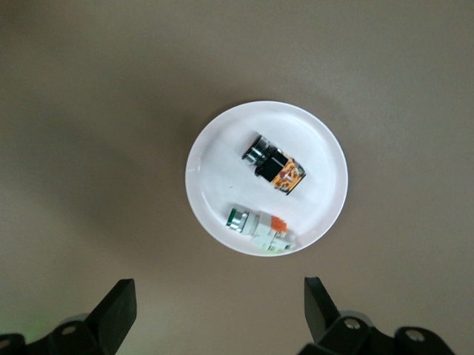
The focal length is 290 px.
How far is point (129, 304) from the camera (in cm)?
14.2
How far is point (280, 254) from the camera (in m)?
0.347
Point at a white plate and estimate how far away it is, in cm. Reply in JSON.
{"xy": [223, 181], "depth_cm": 34.8}
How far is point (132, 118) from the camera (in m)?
0.344
